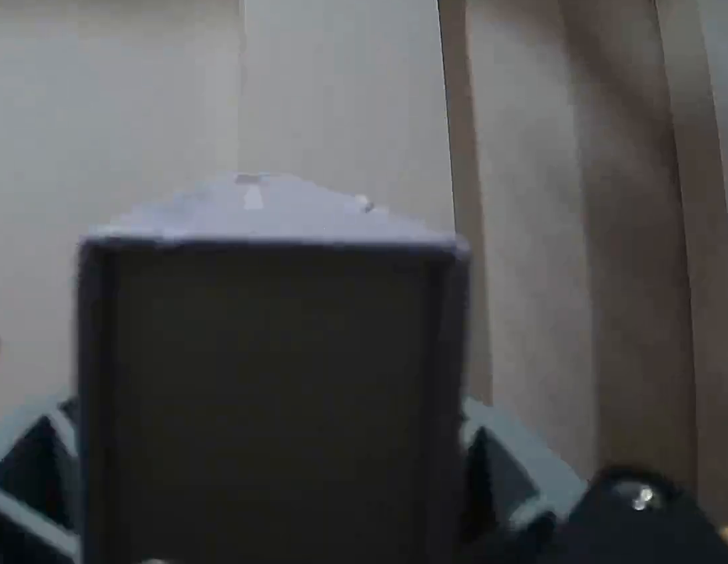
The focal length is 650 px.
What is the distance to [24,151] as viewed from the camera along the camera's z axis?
153.9cm

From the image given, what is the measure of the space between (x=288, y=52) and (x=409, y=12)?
0.331m

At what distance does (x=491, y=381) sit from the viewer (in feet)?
6.063

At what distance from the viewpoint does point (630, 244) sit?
6.385 ft

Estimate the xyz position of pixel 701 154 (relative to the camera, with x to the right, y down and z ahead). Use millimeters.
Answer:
(967, -346, 1864)

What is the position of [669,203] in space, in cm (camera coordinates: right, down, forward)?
(91.4, -22.0, 197.5)

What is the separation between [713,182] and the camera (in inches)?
71.89

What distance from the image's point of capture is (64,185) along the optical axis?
156.6 centimetres

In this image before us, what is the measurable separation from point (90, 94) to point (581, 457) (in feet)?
5.485

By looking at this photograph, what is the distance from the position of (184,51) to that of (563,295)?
4.089 ft

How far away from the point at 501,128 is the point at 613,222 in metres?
0.426

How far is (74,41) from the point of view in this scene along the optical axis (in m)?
1.557

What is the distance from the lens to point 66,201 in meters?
1.569

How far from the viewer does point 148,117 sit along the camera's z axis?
1.610 metres

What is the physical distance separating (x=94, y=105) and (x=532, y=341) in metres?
1.351

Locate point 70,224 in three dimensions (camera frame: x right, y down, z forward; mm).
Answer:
(-742, -130, 1573)

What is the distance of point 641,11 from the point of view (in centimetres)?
195.4
